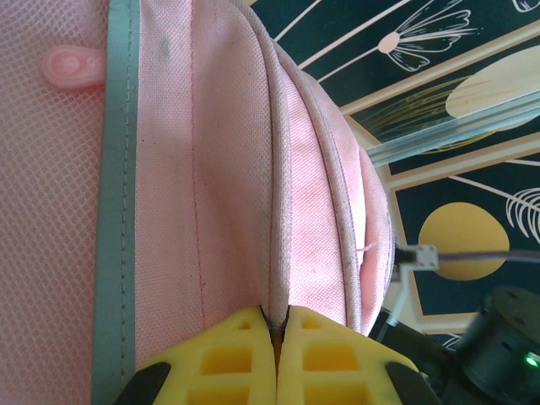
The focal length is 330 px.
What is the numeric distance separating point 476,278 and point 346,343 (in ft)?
2.62

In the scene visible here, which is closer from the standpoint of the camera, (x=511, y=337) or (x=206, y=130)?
(x=206, y=130)

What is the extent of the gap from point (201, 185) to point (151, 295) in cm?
4.1

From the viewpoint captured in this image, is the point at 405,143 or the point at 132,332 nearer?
the point at 132,332

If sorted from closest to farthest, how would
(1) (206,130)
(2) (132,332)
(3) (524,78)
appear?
(2) (132,332) < (1) (206,130) < (3) (524,78)

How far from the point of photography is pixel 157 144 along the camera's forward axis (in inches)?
4.70

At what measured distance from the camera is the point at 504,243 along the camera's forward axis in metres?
0.71

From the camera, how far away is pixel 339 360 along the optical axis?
7.1 centimetres

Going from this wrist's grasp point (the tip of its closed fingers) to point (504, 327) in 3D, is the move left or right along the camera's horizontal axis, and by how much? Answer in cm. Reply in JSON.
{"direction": "right", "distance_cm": 15.5}

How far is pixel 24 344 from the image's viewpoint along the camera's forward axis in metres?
0.09

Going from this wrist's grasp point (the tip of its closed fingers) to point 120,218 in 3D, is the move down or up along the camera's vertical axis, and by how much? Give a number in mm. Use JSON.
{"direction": "up", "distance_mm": 30}

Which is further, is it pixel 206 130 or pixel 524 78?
pixel 524 78

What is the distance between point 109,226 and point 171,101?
0.05 meters

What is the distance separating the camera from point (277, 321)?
0.267 feet

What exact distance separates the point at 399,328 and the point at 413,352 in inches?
0.82

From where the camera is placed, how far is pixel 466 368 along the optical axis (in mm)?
242

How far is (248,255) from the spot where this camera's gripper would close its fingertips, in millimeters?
23

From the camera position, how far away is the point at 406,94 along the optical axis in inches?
24.94

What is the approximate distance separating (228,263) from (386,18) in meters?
0.46

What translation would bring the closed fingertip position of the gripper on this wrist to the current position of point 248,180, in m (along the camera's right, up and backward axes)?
(-0.008, 0.042, -0.012)

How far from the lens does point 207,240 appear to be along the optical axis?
0.380 ft

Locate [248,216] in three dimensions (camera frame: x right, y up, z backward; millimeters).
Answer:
(-6, -4, -105)

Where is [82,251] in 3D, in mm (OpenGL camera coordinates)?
(-58, -14, -103)

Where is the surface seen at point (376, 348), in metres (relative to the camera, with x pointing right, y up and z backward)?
(0.022, -0.030, -0.069)

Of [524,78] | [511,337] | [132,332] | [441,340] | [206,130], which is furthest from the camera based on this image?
[441,340]

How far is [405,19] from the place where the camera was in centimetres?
44.8

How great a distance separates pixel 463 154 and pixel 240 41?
0.81m
